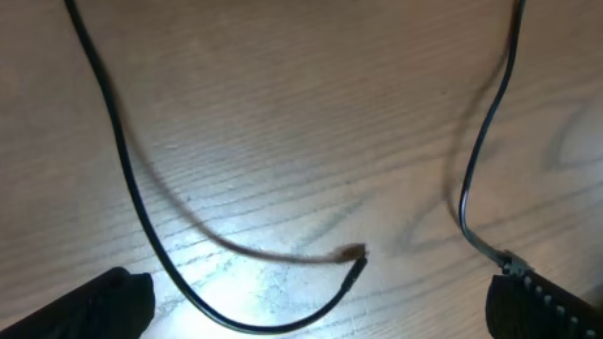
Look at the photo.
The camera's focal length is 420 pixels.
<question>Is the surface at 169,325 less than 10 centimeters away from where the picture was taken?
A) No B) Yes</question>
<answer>A</answer>
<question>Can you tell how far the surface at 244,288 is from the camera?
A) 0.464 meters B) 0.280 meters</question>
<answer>B</answer>
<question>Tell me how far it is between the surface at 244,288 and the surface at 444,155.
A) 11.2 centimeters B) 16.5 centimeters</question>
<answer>B</answer>
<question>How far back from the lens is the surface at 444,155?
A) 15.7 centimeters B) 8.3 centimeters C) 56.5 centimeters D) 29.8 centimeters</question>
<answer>D</answer>
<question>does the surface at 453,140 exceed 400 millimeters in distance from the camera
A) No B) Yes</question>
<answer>A</answer>
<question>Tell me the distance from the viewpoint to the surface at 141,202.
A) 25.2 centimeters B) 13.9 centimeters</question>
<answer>A</answer>
